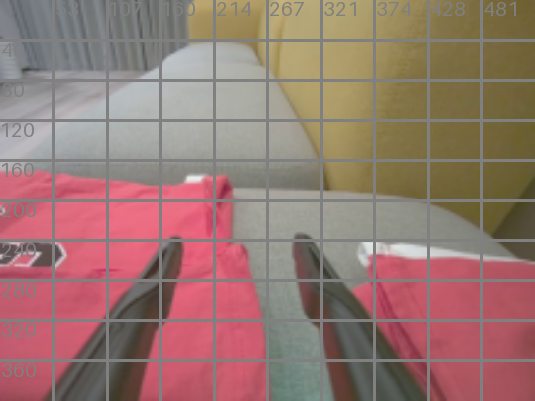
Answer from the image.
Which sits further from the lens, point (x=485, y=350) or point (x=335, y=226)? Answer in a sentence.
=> Of point (x=335, y=226) and point (x=485, y=350), the one farther from the camera is point (x=335, y=226).
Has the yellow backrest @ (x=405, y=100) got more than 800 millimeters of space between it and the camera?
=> No.
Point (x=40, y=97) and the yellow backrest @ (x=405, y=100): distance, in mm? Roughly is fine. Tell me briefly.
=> Straight-line distance, point (x=40, y=97) to the yellow backrest @ (x=405, y=100): 2618 millimeters.
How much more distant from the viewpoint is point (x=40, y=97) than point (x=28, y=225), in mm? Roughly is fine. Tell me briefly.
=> The range offset of point (x=40, y=97) beyond point (x=28, y=225) is 1776 millimeters.
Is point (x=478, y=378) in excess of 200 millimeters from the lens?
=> No.
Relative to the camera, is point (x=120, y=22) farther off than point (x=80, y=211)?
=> Yes.
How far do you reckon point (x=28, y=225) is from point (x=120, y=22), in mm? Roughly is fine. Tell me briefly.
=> The distance separating point (x=28, y=225) and point (x=120, y=22) is roughly 3562 millimeters.
